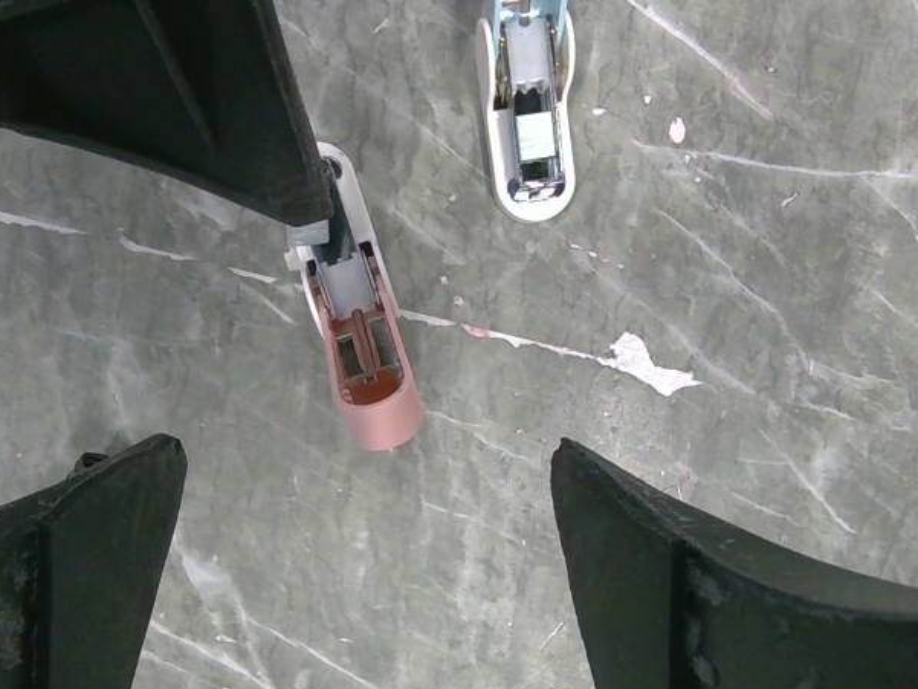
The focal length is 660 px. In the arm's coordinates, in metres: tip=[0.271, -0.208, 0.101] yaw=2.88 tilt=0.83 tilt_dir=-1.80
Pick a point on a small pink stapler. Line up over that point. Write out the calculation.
Small pink stapler: at (336, 258)
Where the gripper would land: (382, 403)
Offset right in the image ≈ -0.014 m
Offset up in the image ≈ 0.050 m
Image right, in the arm's axes = (cos(yaw), sin(yaw)) = (cos(2.88), sin(2.88)) = (-0.966, 0.259)
Image up, in the arm's axes = (-sin(yaw), cos(yaw)) = (-0.259, -0.966)
Move = offset right × image right + offset up × image up = -0.014 × (-0.966, 0.259) + 0.050 × (-0.259, -0.966) = (0.001, -0.052) m
New position = tip + move = (0.271, -0.208) + (0.001, -0.052) = (0.272, -0.260) m
Distance to move = √(0.001² + (-0.052)²) = 0.052 m
Lined up before the move (within 0.02 m)? 0.052 ≥ 0.02, so no
